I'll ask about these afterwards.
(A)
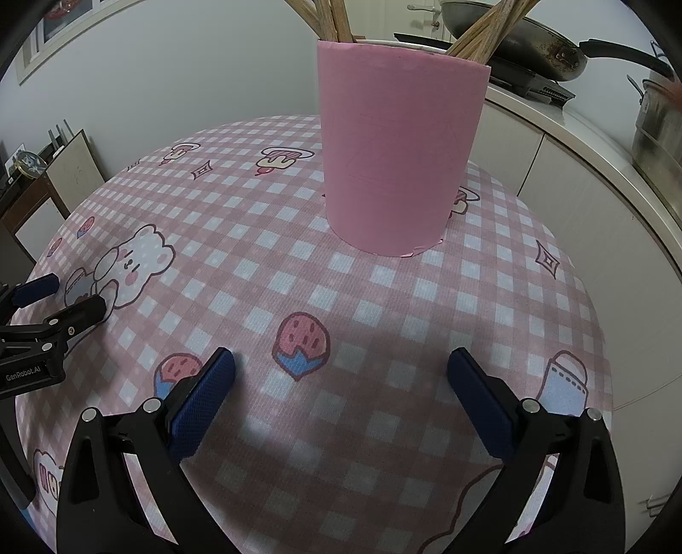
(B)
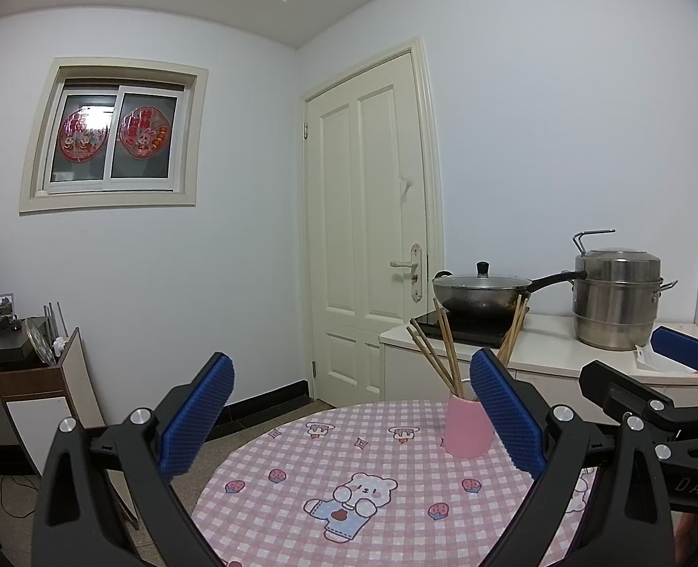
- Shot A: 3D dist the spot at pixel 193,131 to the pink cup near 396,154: 151 centimeters
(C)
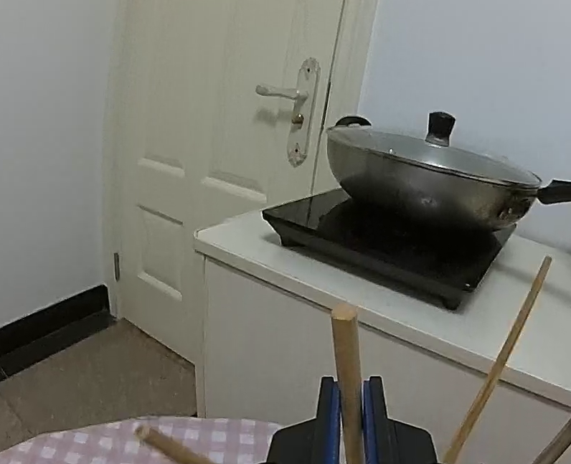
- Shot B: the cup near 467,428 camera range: 37 centimeters
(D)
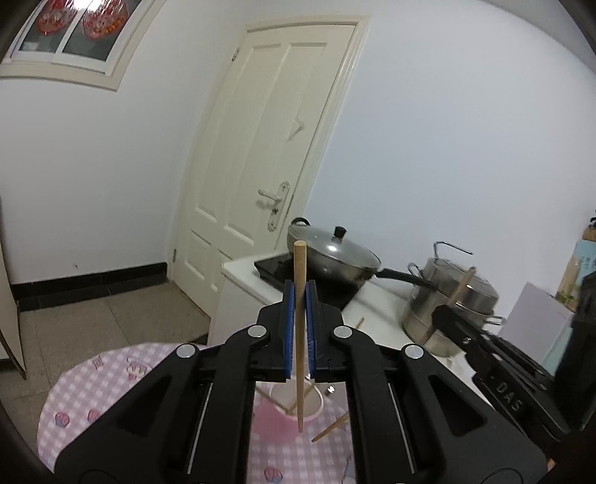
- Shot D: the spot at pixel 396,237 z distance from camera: 87 centimeters
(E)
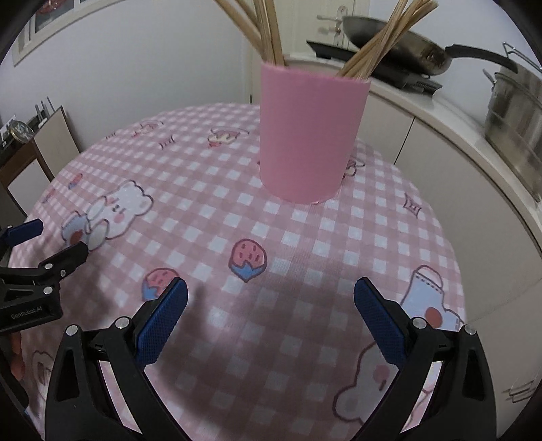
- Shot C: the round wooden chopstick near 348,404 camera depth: 11 centimeters
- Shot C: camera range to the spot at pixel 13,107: 120 centimeters
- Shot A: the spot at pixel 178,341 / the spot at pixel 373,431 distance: 10 centimeters
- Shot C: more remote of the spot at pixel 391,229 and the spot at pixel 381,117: the spot at pixel 381,117
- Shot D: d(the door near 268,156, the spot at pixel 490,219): 106 centimeters
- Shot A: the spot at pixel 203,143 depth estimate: 25 centimeters
